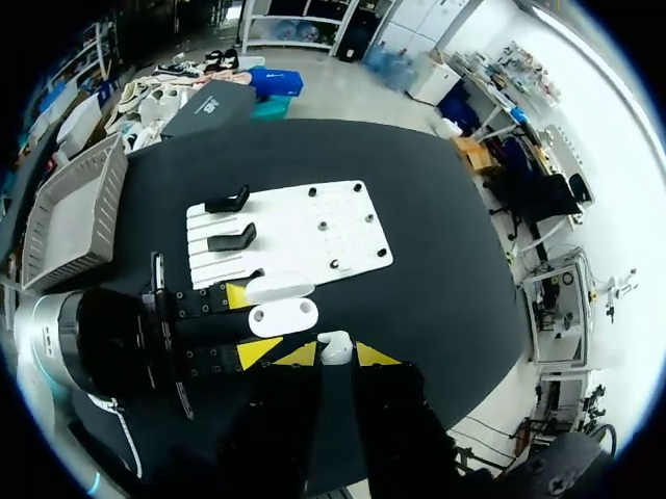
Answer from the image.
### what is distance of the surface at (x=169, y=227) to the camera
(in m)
0.263 metres

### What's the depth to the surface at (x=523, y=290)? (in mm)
1600 millimetres

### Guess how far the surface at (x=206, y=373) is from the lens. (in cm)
12.3 centimetres

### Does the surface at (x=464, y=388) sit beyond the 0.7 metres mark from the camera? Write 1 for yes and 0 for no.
0

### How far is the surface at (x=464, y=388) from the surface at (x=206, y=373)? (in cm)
43.7 centimetres

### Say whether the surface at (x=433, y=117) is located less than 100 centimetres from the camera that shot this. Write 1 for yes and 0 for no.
0

